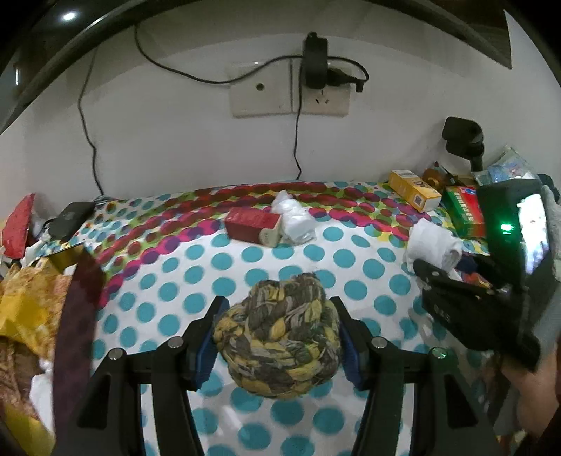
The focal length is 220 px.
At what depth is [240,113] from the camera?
0.267m

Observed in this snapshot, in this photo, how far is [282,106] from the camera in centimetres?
26.1

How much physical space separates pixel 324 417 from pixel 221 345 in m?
0.109

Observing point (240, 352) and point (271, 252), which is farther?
point (271, 252)

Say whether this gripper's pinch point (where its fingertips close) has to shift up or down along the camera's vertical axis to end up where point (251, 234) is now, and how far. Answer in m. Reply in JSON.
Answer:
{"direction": "up", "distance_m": 0.043}

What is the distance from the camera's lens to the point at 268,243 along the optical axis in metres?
0.241

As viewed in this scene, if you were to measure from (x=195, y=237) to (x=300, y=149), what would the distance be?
0.668ft

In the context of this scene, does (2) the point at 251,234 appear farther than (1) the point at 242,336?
Yes

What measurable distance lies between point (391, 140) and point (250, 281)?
314 mm

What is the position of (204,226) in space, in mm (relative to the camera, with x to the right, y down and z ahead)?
(-98, -21, 276)

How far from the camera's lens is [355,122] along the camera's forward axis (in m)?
0.278

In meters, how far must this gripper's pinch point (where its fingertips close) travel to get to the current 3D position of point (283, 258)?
0.103

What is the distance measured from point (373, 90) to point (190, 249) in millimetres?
342

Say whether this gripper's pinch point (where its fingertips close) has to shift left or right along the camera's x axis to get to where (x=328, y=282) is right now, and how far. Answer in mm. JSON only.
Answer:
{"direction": "right", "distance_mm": 51}

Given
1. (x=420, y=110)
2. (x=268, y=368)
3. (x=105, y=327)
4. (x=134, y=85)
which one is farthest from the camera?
(x=420, y=110)

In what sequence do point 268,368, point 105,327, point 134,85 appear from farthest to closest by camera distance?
point 134,85 > point 105,327 > point 268,368

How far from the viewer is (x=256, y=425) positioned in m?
0.116

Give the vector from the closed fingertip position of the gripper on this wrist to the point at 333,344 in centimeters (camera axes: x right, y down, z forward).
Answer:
(2.3, 0.7, -5.2)

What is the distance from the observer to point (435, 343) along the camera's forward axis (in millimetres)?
144

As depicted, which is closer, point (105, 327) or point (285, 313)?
point (285, 313)

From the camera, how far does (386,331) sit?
0.163 meters

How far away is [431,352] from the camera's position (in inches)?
2.38

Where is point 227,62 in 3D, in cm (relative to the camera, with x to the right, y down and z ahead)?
(-6.8, -24.3, 21.1)

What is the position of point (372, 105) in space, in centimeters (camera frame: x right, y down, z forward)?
(14.6, -20.8, 25.6)

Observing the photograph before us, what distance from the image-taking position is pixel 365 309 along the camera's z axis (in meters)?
0.182

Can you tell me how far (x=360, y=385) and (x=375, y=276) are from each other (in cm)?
16.3

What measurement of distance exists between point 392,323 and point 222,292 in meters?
0.166
